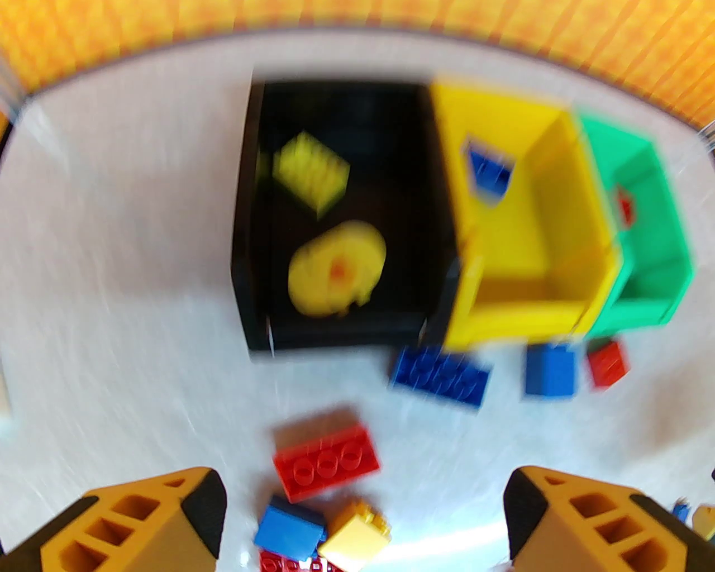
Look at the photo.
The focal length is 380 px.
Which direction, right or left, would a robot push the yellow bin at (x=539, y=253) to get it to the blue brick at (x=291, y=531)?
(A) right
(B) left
B
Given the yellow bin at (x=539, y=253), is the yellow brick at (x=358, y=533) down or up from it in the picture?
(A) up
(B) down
B
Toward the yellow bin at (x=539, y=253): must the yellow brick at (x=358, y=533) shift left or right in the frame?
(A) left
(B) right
B
